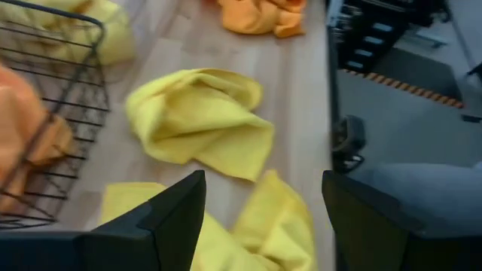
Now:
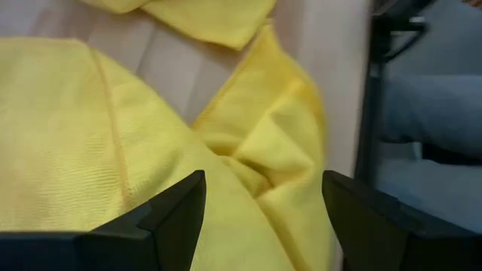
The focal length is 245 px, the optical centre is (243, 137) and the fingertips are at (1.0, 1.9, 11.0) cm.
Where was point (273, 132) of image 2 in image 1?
[282, 235]
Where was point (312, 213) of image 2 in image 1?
out of view
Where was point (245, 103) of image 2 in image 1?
[262, 216]
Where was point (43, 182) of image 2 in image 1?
out of view
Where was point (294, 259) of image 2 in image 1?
out of view
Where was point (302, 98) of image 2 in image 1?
[296, 211]
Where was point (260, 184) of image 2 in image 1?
out of view
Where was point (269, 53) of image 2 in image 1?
[272, 181]
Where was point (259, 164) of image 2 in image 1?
[277, 258]
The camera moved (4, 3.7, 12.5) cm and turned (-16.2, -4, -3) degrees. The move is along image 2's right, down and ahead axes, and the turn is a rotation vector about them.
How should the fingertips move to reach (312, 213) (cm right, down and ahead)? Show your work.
Same point in image 1: out of view, so can't triangulate
Depth by eye ~ 14.5 cm
Right of the camera = (x - centre x) * depth / focal length = (312 - 243) * 14.5 / 245 = 4.1 cm
Down from the camera = (y - centre y) * depth / focal length = (213 - 137) * 14.5 / 245 = 4.5 cm
Offset = (right, down, depth) - fingertips = (4.1, 4.5, 14.5) - (1.0, 1.9, 11.0) = (3.1, 2.6, 3.5) cm
Between the fingers? no
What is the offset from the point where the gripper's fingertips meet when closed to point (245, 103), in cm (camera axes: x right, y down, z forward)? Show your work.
Same point in image 1: (262, 216)
Lens distortion: small
Without the rotation = (262, 216) rotated by (16.2, 4, 3) degrees = (276, 146)
Parallax in y = 146 - 103 = 43 px
Pixels from centre = 146 - 137 = 9 px
Depth = (focal length * move down - pixels from centre * move ahead) / parallax = (245 * 3.7 - 9 * 12.5) / 43 = (906.5 - 112.5) / 43 = 794 / 43 = 18.5 cm
Right of the camera = (x - centre x) * depth / focal length = (245 - 243) * 18.5 / 245 = 0.2 cm
Down from the camera = (y - centre y) * depth / focal length = (103 - 137) * 18.5 / 245 = -2.6 cm
Offset = (right, down, depth) - fingertips = (0.2, -2.6, 18.5) - (1.0, 1.9, 11.0) = (-0.8, -4.5, 7.5) cm
Between the fingers? no
